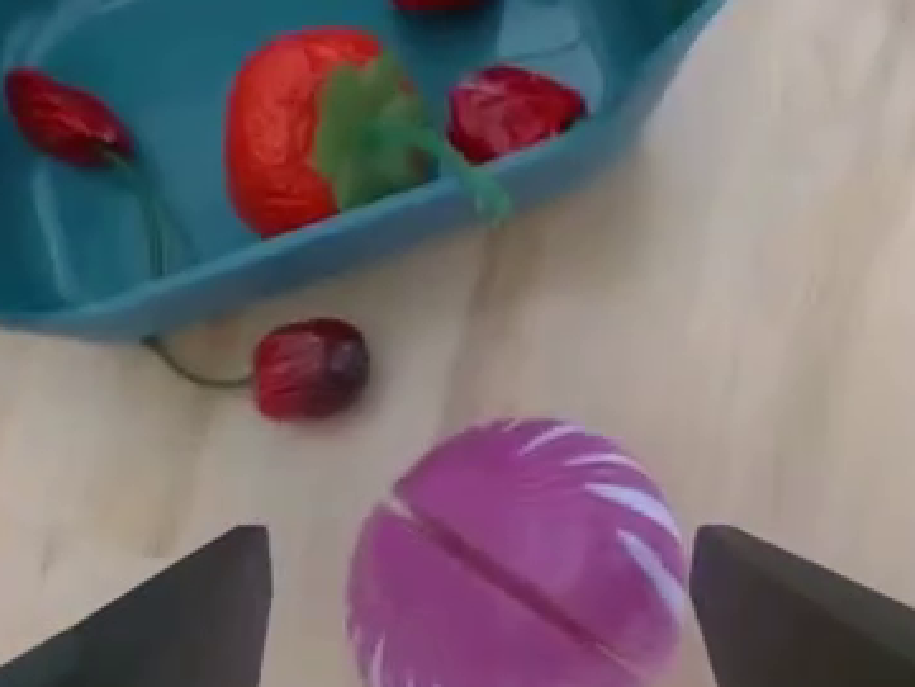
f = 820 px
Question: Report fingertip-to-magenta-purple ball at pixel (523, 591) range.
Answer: 0.9 centimeters

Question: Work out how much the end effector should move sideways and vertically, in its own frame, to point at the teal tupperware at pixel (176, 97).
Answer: 6.5 centimeters left / 5.7 centimeters up

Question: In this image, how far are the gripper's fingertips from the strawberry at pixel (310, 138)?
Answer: 8.2 centimeters

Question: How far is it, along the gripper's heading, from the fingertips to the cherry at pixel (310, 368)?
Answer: 5.0 centimeters

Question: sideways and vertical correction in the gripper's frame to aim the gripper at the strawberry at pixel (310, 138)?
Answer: 3.0 centimeters left / 5.0 centimeters up

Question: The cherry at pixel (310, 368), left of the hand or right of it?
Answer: Left

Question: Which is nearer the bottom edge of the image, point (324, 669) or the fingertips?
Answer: Point (324, 669)

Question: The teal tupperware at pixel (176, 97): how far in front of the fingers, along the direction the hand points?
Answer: 9.9 centimeters

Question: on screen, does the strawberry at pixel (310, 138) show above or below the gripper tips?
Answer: Above

